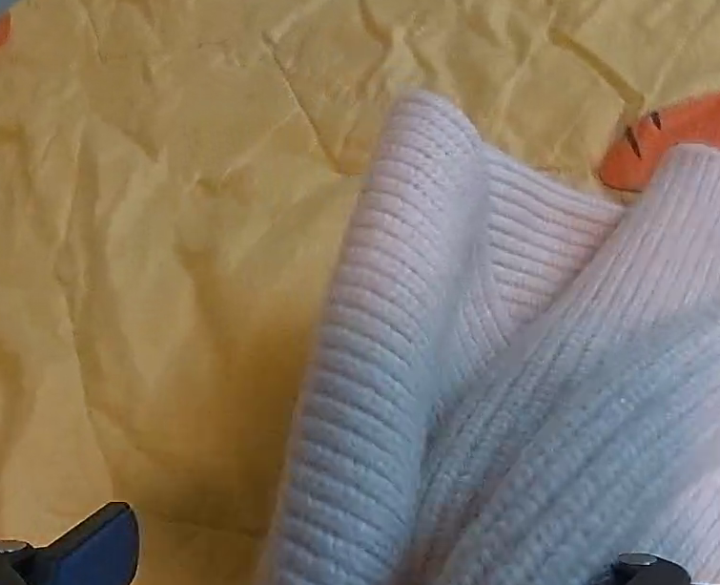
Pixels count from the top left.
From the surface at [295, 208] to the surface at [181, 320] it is 5.8 cm.
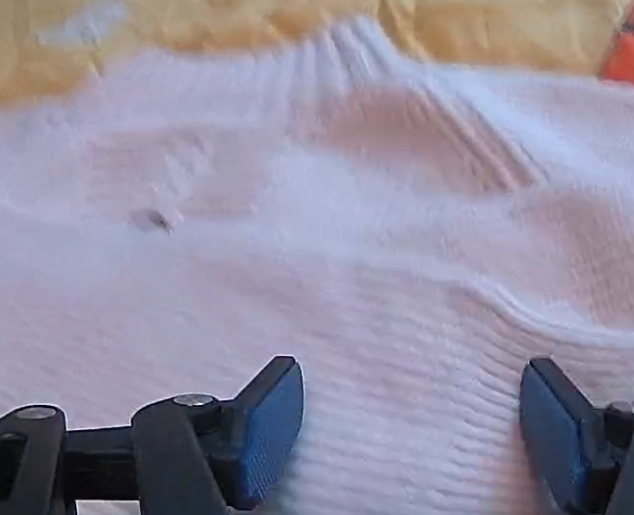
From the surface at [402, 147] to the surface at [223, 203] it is 6.7 cm.
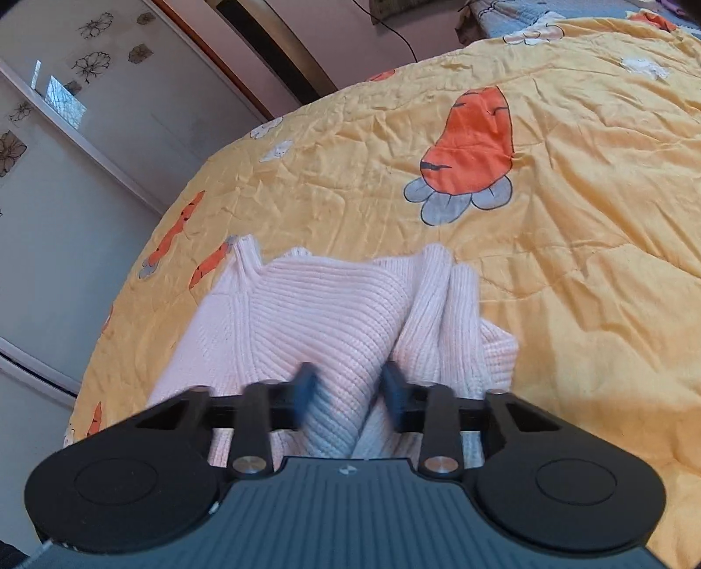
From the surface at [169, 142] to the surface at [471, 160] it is 122.0 cm.
